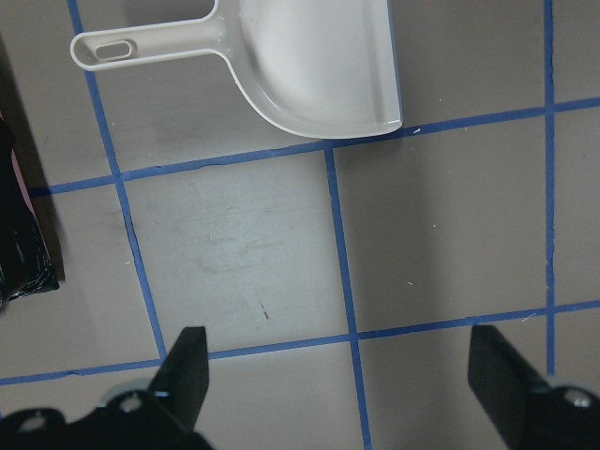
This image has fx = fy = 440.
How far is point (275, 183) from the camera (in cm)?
49.4
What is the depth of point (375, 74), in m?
0.460
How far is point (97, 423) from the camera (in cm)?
9.6
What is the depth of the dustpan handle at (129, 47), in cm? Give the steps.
Actual size ≈ 13.4 cm
Edge pixels: (75, 60), (224, 26)
Size in pixels = √((224 − 75)² + (60 − 26)²) = 153 px
Distance = focal length × actual size / size in pixels = 440 × 13.4 / 153 = 38.5 cm
